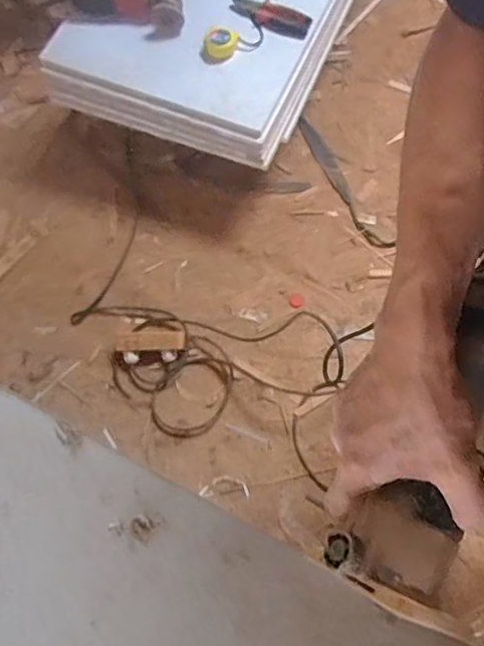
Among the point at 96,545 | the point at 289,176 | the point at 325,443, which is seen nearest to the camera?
the point at 96,545

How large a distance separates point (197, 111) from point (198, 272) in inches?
14.97

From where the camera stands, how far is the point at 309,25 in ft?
4.25

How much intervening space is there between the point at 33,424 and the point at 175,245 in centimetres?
106.1

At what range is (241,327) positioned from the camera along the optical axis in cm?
137.8

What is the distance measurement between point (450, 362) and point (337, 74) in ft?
4.71

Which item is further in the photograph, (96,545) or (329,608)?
(96,545)

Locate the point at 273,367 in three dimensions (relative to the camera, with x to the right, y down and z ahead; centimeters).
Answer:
(8.1, 9.4, 133.1)

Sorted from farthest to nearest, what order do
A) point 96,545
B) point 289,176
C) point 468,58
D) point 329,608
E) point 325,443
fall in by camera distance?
point 289,176, point 325,443, point 96,545, point 329,608, point 468,58

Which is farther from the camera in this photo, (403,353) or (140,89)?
(140,89)

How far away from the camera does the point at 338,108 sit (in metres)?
1.54

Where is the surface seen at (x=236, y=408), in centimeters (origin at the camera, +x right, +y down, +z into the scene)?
(-0.1, 18.2, 131.4)

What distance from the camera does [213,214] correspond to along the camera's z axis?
1.50 metres

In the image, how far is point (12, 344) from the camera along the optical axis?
1489 mm

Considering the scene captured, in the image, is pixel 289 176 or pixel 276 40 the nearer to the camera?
pixel 276 40

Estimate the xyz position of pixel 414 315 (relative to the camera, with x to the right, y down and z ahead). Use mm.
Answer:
(104, -6, 338)

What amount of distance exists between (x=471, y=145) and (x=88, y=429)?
1.20 metres

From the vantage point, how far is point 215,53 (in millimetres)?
1294

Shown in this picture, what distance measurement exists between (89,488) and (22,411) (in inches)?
3.22

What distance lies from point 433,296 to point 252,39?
45.56 inches

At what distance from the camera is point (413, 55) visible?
5.229 feet

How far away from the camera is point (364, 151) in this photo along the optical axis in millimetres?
1500

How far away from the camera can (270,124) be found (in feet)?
4.12
